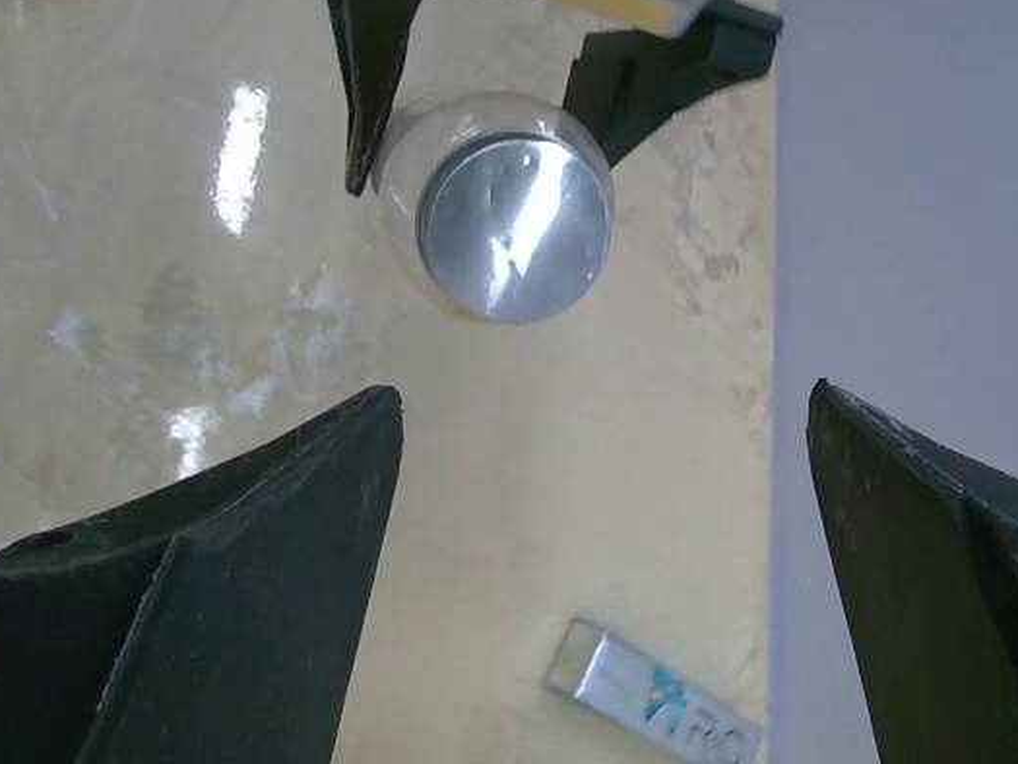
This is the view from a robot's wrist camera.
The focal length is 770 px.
Query: Is the width of the silver cap at (512, 212) small enough for fingers that open to 80 millimeters?
[A] No
[B] Yes
Result: [B]
Query: The spot occupied by the silver cap at (512, 212) is where the bottle at (491, 181) needs to end up; what move in the camera's left/right, up/down and forward/back directions gets it there? (in millimeters)
Result: right by 5 millimeters, down by 8 millimeters, forward by 5 millimeters
